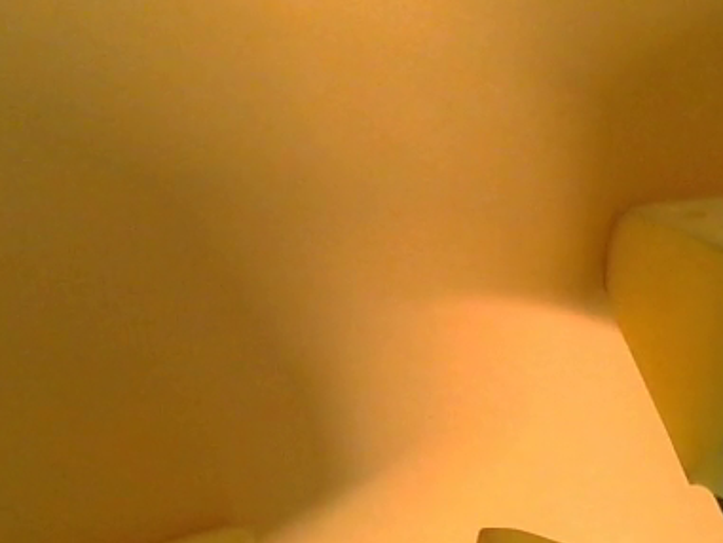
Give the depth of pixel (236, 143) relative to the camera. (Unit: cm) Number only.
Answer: 8.4
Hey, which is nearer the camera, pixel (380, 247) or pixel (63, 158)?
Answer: pixel (63, 158)
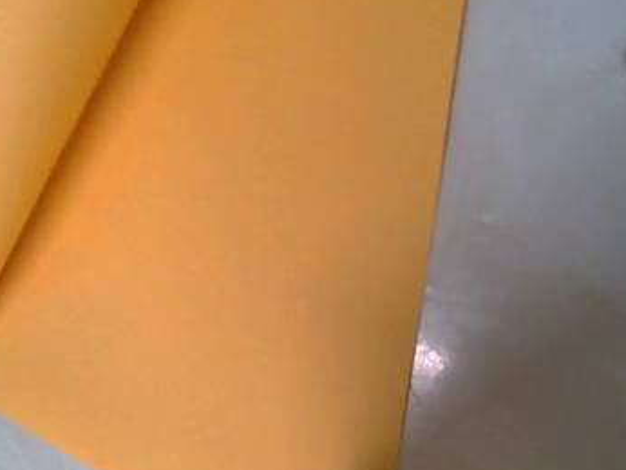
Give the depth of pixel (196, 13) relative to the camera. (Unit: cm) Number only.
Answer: 8.7
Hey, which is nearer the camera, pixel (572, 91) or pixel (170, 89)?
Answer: pixel (572, 91)
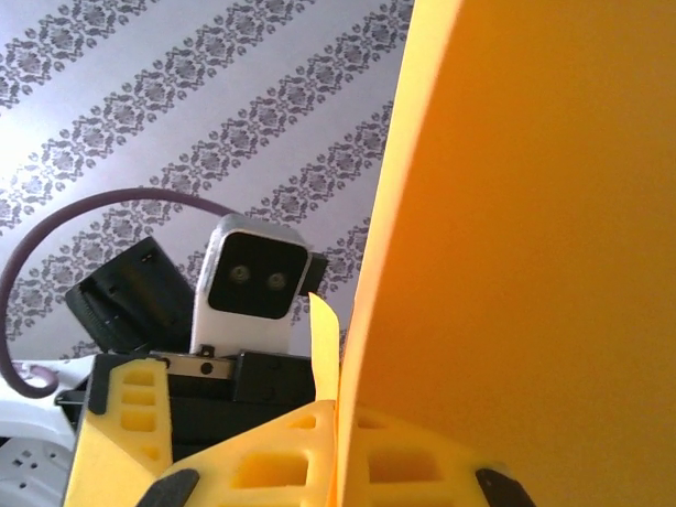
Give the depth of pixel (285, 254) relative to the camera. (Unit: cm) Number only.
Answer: 20.3
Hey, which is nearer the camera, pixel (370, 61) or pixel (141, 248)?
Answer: pixel (141, 248)
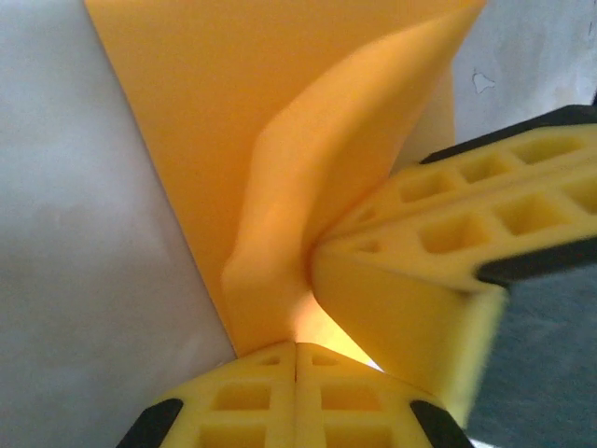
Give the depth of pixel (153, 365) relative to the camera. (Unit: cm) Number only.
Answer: 7.2
